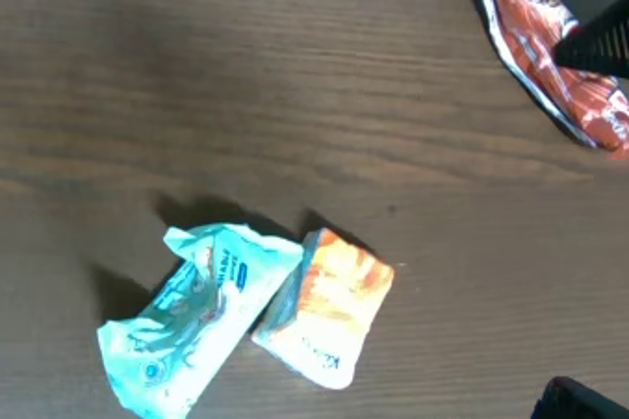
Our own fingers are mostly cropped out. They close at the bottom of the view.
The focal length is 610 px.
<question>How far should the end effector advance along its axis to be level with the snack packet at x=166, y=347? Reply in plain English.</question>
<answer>Ignoring sideways offset, the snack packet at x=166, y=347 is ahead of the fingertips along the approach axis by 6.4 in.</answer>
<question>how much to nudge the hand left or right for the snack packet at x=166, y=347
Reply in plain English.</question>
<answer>The left-right offset of the snack packet at x=166, y=347 with respect to the end effector is 1.5 in to the left.</answer>
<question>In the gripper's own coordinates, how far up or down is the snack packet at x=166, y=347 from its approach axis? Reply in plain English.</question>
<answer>The TCP, moving up or down in the tool frame to center on the snack packet at x=166, y=347, needs to go 4.9 in down.</answer>
